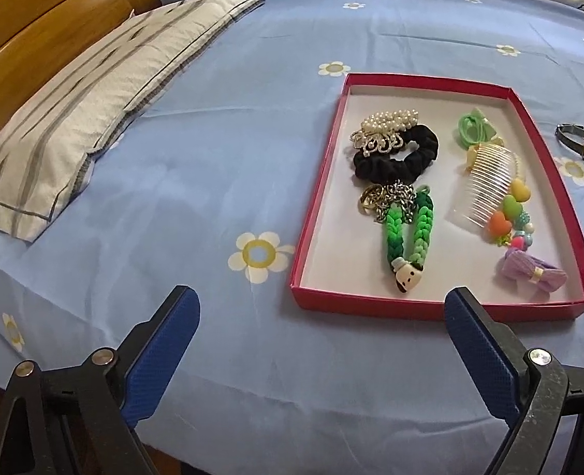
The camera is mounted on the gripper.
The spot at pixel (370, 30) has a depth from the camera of 18.3 in.
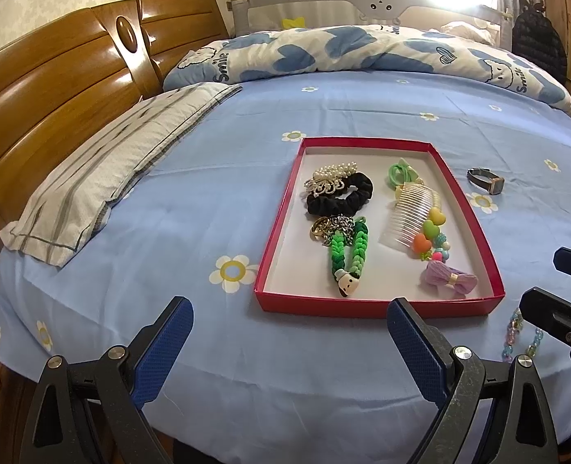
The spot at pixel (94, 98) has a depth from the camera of 23.2 in.
